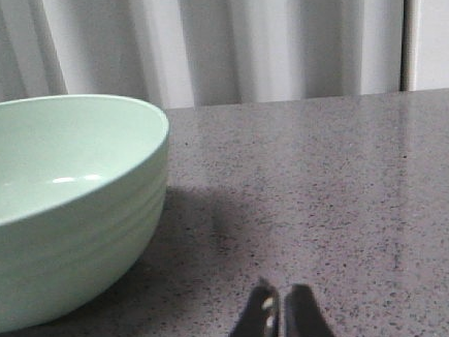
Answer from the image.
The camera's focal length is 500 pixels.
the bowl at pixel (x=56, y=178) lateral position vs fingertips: Left by 16.5cm.
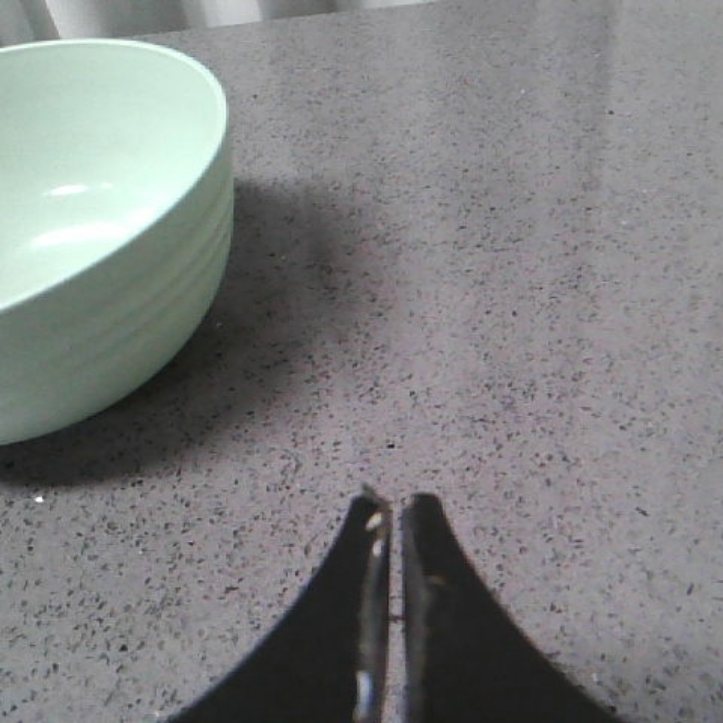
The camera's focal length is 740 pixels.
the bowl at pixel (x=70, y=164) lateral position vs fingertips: Left by 14.8cm.
